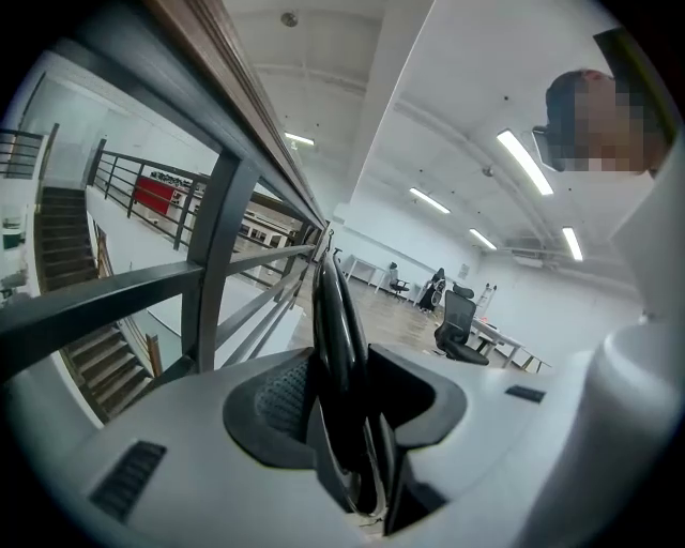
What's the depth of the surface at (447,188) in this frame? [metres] 3.526 m
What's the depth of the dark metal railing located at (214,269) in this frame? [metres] 0.195 m
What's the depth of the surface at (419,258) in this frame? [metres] 5.263 m
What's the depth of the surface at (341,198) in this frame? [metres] 4.713 m
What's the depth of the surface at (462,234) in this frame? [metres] 5.095 m
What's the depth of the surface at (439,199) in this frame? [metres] 4.146 m
